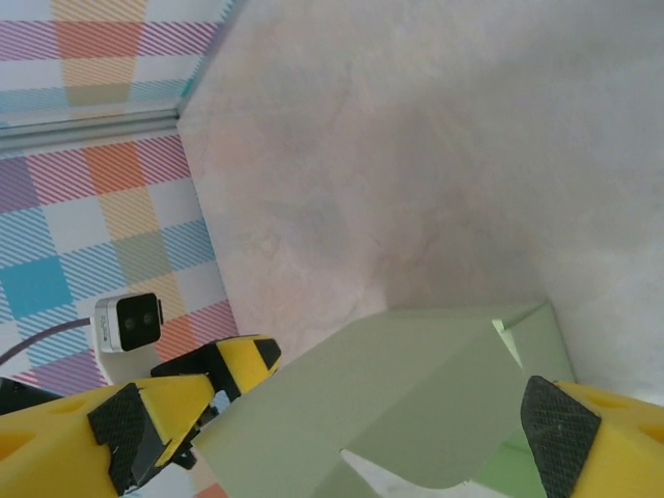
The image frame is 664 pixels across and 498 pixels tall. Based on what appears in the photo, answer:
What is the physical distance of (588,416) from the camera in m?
0.071

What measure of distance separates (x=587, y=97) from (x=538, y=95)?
0.87 inches

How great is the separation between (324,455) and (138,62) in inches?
22.26

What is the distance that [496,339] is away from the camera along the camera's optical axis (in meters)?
0.202

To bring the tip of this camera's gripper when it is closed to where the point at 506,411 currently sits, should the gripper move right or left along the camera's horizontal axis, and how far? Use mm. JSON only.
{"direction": "right", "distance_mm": 76}

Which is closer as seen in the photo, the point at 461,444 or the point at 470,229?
the point at 461,444

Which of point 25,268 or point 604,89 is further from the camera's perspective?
point 25,268

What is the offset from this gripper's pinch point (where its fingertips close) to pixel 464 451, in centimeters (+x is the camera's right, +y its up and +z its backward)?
(5.2, -4.4, -6.6)

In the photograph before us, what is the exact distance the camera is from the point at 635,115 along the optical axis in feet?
0.537

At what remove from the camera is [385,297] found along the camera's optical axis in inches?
13.68

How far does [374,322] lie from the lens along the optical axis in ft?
1.000

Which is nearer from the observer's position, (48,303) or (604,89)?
(604,89)

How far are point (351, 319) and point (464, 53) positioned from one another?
0.261 meters

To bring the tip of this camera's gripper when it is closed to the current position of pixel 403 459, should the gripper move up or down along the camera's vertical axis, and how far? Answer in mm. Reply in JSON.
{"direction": "down", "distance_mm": 44}

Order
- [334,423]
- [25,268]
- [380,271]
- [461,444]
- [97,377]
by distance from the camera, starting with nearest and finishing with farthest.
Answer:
[461,444] < [334,423] < [380,271] < [25,268] < [97,377]

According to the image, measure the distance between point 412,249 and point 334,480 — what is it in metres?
0.184

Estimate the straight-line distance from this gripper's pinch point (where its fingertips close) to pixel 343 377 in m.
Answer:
0.144

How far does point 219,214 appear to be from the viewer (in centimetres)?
67.9

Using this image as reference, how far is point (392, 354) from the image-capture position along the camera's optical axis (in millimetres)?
230

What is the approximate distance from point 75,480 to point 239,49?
46.4cm

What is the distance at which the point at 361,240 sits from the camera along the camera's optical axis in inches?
13.87

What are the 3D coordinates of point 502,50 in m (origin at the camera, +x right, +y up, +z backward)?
(0.088, 0.100, -0.202)

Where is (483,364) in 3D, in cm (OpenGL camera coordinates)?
(7.4, -5.4, -19.1)

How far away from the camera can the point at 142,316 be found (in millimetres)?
324

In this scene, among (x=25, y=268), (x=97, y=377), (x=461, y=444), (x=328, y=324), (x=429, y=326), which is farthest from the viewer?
(x=97, y=377)

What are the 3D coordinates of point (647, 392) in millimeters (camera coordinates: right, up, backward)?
(151, -67, -190)

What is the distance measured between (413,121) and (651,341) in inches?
6.87
